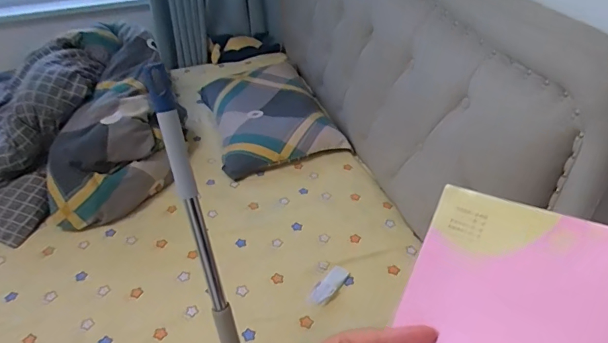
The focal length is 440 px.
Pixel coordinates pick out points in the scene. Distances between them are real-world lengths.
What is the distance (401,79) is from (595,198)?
1.721ft

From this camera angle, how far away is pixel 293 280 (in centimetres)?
114.2

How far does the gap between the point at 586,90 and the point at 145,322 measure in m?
1.003

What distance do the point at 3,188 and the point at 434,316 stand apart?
3.900 feet

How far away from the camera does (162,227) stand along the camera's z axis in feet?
4.125

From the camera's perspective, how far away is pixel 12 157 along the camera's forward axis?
3.825ft

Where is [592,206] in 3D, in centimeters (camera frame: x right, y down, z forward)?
(46.5, 5.6, 70.6)

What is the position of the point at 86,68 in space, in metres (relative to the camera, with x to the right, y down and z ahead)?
(-0.683, -0.323, 1.377)

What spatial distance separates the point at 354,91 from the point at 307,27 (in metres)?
0.485

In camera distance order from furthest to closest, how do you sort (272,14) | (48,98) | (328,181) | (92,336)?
(272,14), (328,181), (48,98), (92,336)

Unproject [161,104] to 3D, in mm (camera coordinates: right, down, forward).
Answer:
(-214, -100, 658)

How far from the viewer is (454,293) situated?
0.353m

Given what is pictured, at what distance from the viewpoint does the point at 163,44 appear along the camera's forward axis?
2.254 metres

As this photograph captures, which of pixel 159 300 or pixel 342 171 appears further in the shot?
pixel 342 171

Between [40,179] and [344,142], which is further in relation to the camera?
[344,142]

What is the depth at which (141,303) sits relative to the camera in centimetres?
107.5

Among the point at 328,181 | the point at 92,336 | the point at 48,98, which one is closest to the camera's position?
the point at 92,336

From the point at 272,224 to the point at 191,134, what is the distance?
51.0cm

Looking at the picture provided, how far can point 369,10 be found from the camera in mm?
1176

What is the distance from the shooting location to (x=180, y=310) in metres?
1.054

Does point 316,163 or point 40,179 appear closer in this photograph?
point 40,179

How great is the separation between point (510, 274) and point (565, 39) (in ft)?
1.797

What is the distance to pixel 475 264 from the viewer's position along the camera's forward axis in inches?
13.64
